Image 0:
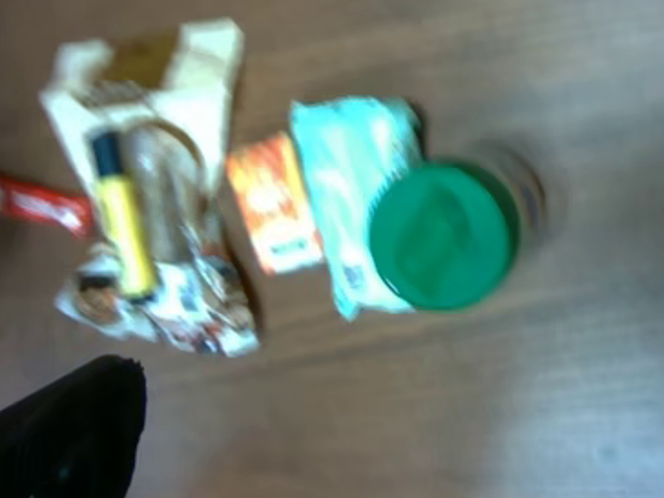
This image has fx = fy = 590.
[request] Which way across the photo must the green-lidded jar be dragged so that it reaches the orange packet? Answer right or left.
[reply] left
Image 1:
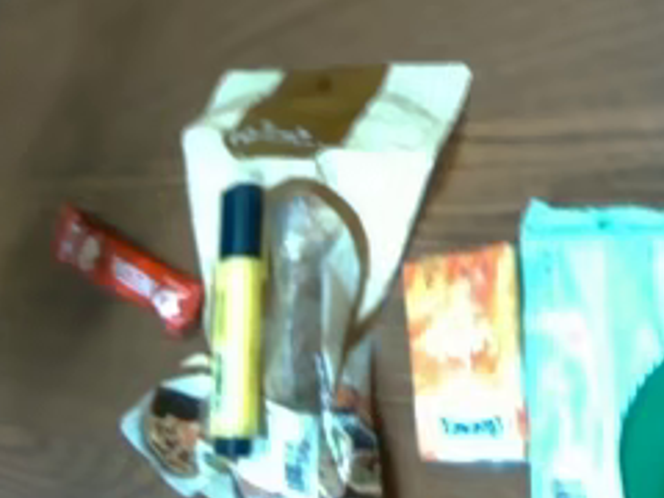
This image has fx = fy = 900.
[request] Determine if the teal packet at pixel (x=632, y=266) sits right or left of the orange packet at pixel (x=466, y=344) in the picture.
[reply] right
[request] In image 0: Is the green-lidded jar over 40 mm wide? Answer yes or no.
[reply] yes
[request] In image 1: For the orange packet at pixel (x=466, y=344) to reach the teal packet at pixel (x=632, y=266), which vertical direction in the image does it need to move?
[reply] up
